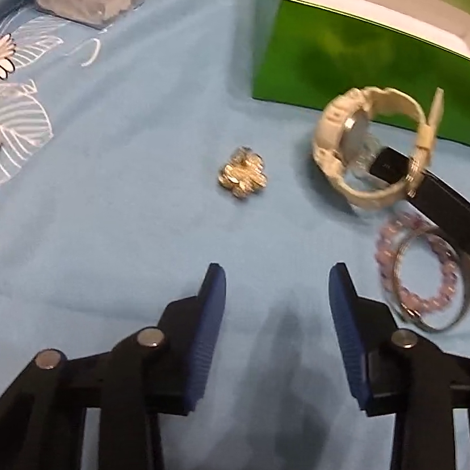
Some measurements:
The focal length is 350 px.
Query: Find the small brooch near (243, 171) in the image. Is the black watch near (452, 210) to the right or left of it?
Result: right
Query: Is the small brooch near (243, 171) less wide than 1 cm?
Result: No
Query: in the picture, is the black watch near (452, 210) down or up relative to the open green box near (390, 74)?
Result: down
